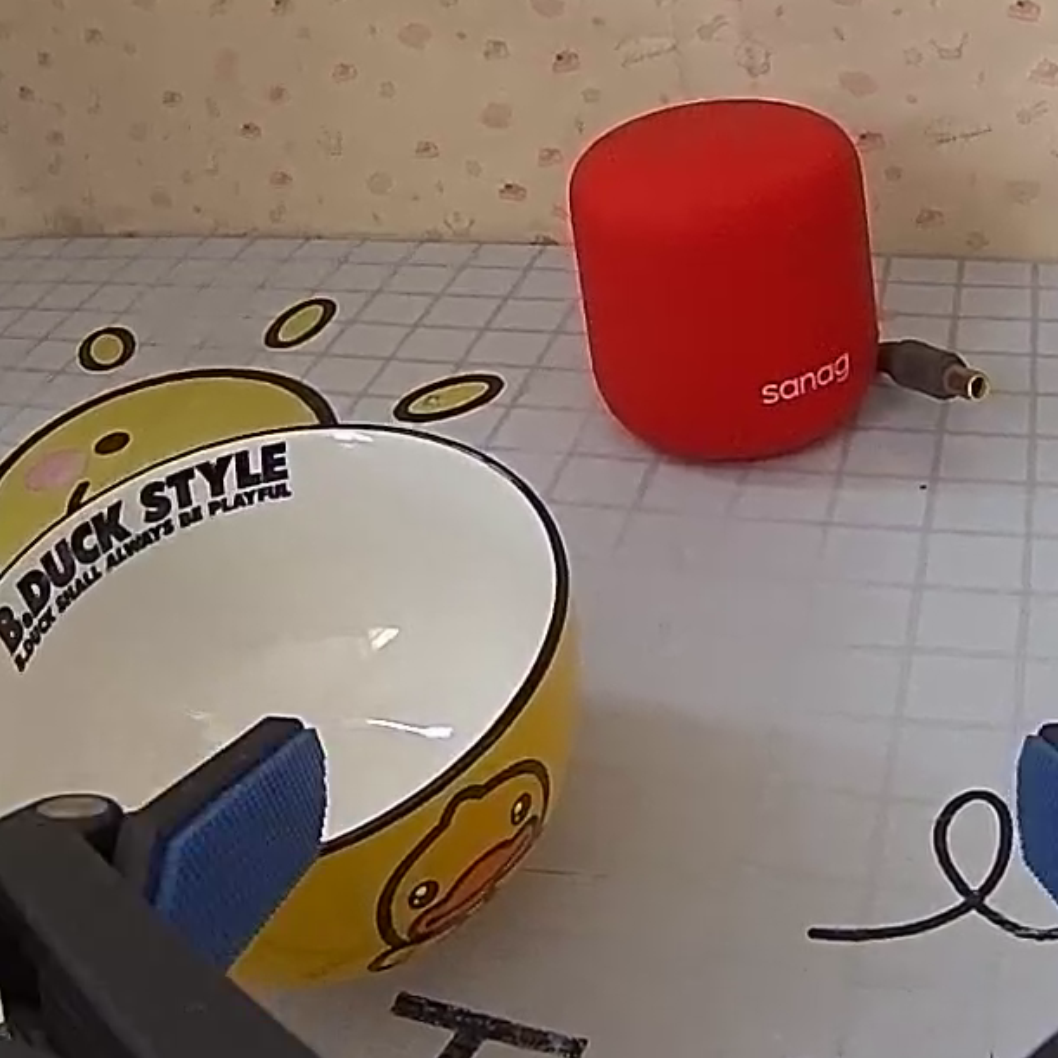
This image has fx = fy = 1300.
Operator: Suppose the red speaker gets flicked horizontally so it leaves the picture as soon as possible. Does it go right or left?
Robot: right
Operator: Is a small rightward camera yaw a good way to centre the red speaker?
Robot: yes
